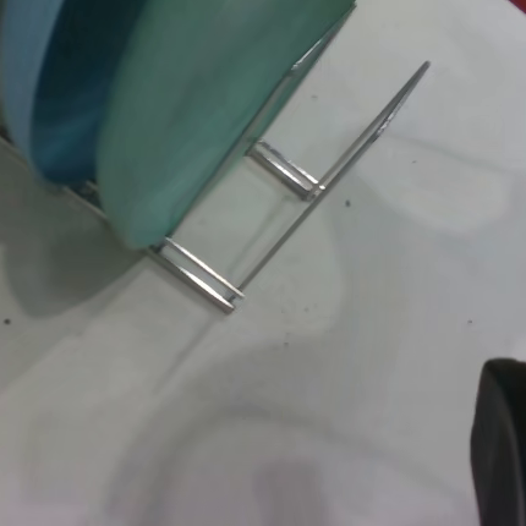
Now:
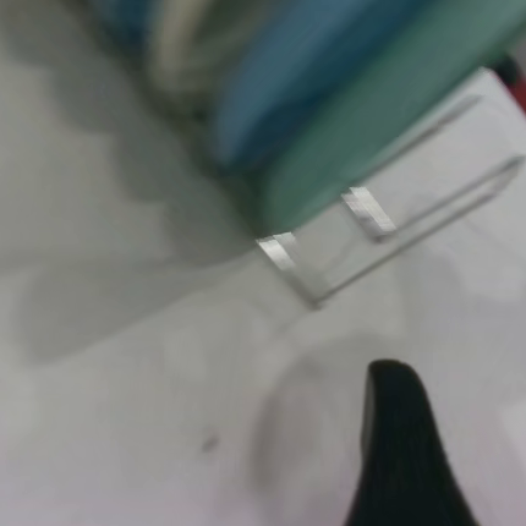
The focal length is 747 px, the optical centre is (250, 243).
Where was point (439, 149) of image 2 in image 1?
[376, 59]
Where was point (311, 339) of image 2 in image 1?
[232, 345]
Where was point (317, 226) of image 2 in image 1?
[223, 204]
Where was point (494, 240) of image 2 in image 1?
[463, 145]
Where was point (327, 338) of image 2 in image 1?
[254, 336]
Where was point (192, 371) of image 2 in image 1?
[71, 439]
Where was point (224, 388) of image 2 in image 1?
[119, 445]
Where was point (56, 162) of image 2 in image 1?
out of view
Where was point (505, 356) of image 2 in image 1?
[496, 281]
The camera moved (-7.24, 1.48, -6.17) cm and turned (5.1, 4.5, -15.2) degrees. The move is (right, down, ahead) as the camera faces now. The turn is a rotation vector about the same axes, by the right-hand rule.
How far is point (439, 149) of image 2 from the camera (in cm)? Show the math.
Match in image 1: (376, 59)
Lens distortion: small
With the camera's turn undone = (376, 59) rotated by (-5.1, -4.5, 15.2) degrees = (349, 160)
Parallax in x = 349 - 439 = -90 px
Pixels from centre = 349 - 250 = 99 px
Depth = (focal length * move right - pixels from centre * move ahead) / parallax = (747 * (-7.24) - 99 * (-6.17)) / (-90) = (-5408.28 - (-610.83)) / (-90) = -4797.45 / (-90) = 53.3 cm
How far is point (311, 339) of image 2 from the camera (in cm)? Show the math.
Match in image 1: (232, 345)
Lens distortion: small
With the camera's turn undone = (232, 345) rotated by (-5.1, -4.5, 15.2) degrees = (137, 397)
Parallax in x = 137 - 311 = -174 px
Pixels from centre = 137 - 250 = -113 px
Depth = (focal length * move right - pixels from centre * move ahead) / parallax = (747 * (-7.24) - (-113) * (-6.17)) / (-174) = (-5408.28 - 697.21) / (-174) = -6105.49 / (-174) = 35.1 cm
